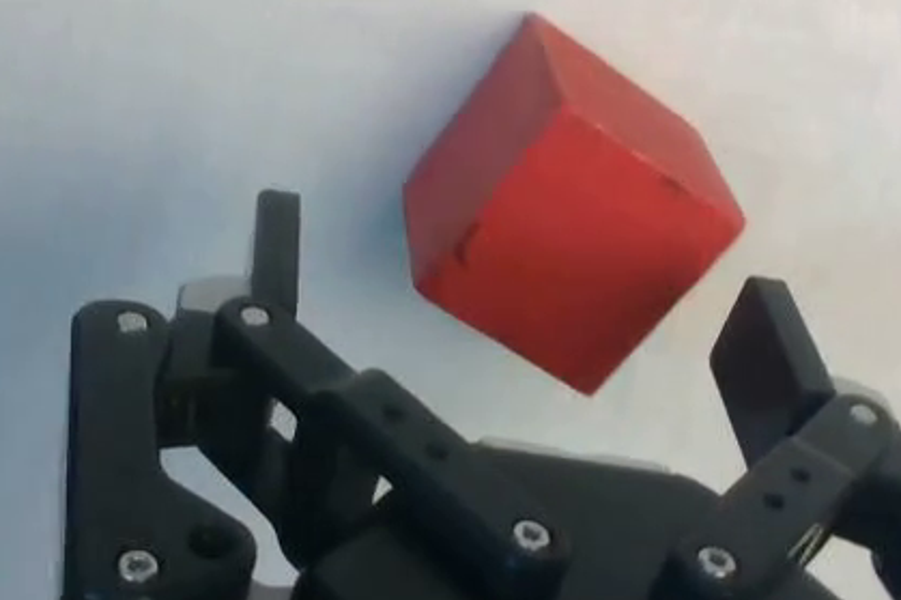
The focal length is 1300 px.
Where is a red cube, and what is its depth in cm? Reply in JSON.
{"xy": [566, 207], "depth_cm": 25.7}
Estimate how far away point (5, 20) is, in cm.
28.5
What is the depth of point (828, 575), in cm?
38.8
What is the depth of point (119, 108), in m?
0.298
